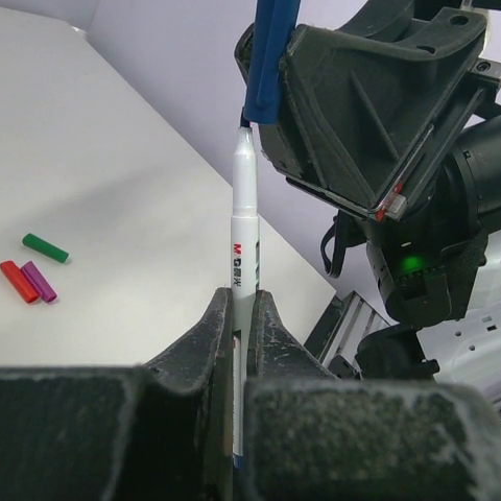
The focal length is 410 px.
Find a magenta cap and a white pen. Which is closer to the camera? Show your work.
Magenta cap: at (30, 271), depth ≈ 36.0 cm
White pen: at (243, 213), depth ≈ 13.7 cm
Compare the depths: 13.7 < 36.0
Closer to the camera: white pen
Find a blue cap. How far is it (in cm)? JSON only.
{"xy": [277, 16], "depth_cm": 11.3}
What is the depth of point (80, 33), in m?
0.77
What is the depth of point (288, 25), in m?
0.12
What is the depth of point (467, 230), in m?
0.27
